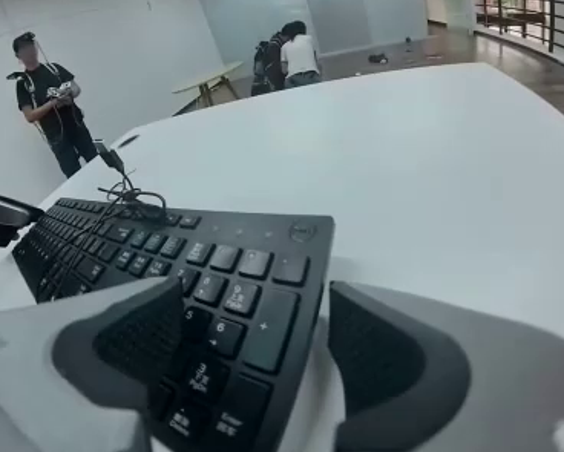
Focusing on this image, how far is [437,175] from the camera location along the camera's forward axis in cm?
15.5

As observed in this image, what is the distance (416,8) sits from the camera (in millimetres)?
2604

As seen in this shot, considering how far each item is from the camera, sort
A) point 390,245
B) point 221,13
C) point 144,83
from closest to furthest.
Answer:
point 390,245, point 144,83, point 221,13

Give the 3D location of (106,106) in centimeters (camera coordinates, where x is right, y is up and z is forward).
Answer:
(-213.5, 137.8, 210.9)

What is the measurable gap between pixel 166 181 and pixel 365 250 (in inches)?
9.50

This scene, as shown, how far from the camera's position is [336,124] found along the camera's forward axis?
24.4 cm

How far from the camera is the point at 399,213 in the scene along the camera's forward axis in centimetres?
14.7

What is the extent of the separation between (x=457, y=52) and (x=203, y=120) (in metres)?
3.641

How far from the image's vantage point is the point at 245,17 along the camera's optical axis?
3.190m

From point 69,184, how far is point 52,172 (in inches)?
89.24

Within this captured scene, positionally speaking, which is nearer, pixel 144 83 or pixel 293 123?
pixel 293 123

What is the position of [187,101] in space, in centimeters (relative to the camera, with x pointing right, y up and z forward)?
(-161.8, 210.7, 341.7)

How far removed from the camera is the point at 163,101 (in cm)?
293.0

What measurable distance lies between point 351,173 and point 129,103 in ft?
11.160

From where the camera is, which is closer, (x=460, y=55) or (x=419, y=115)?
(x=419, y=115)

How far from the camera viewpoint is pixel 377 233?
0.471ft

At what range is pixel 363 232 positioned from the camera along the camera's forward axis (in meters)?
0.148

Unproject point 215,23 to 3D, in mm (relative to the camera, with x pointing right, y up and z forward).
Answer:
(-1237, 3879, 3324)

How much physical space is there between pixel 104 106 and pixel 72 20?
115.7 cm

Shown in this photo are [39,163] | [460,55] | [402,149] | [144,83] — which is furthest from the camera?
[144,83]

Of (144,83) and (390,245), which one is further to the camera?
(144,83)

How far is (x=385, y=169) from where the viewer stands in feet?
0.577

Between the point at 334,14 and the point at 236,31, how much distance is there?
188.3 cm
